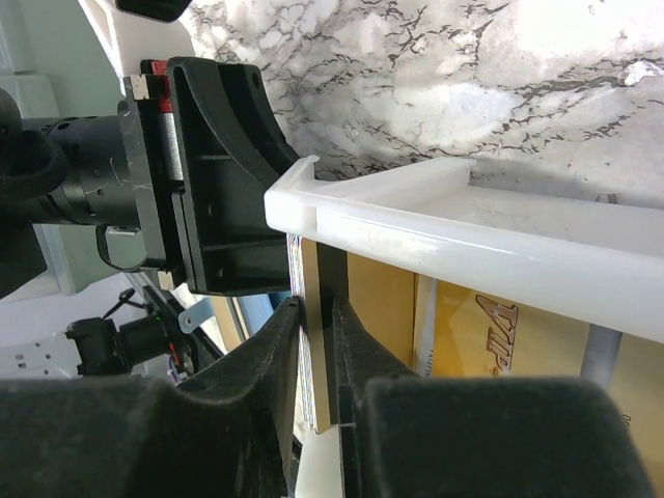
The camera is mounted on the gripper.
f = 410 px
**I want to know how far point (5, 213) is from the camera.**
8.2 inches.

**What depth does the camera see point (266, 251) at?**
7.4 inches.

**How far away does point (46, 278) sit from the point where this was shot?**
18.8 inches.

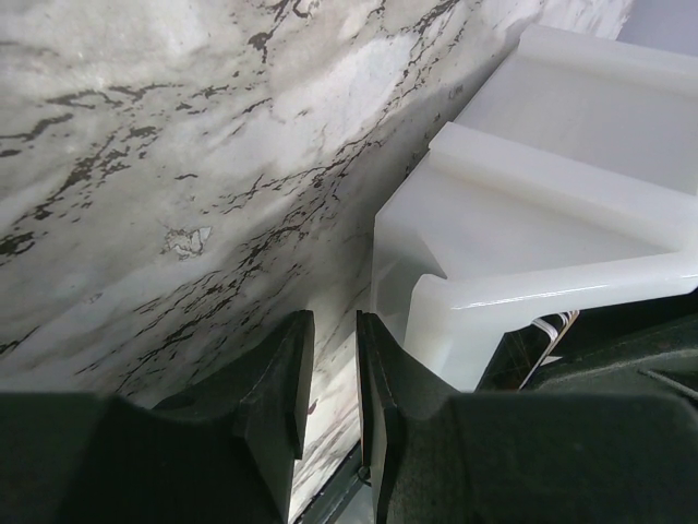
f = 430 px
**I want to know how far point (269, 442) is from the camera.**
3.3 inches.

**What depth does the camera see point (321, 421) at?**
9.3 inches.

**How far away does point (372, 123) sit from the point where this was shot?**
5.1 inches.

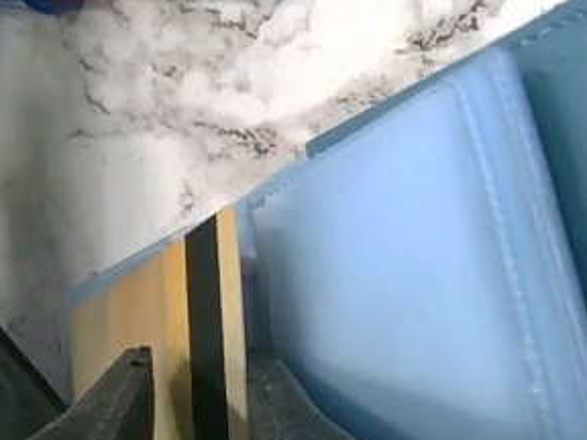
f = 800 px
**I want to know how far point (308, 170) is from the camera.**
5.3 inches.

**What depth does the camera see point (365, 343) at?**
4.7 inches.

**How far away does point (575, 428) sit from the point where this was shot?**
3.6 inches.

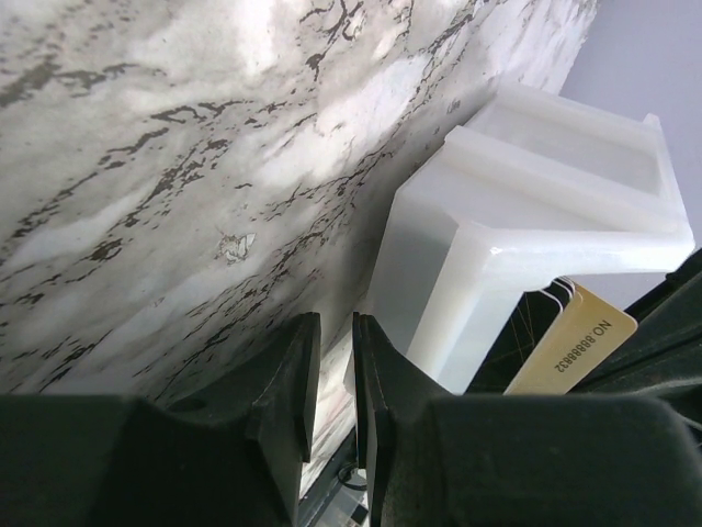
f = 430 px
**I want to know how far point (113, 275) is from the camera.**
2.8 inches.

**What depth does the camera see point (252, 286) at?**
4.3 inches.

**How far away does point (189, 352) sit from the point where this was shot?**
3.9 inches.

